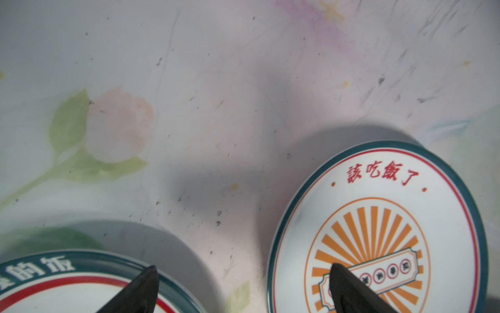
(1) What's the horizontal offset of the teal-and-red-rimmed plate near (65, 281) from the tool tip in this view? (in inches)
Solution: 4.1 left
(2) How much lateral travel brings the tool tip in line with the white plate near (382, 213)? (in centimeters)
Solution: 11.3 right
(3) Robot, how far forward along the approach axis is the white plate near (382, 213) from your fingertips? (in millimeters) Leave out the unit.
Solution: 48
